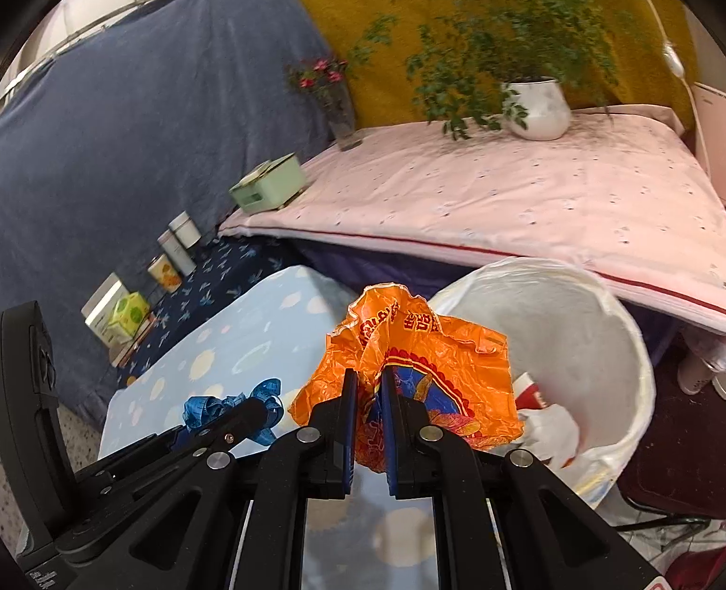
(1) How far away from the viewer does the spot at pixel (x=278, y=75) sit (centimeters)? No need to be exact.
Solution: 90 cm
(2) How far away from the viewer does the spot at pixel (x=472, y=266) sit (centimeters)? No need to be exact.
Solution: 34 cm
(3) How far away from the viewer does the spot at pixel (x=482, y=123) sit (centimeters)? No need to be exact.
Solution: 52 cm
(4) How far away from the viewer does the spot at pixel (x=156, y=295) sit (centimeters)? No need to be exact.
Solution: 92 cm
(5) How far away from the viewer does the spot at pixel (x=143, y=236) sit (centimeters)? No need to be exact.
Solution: 83 cm
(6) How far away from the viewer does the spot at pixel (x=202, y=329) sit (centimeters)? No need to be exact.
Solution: 52 cm
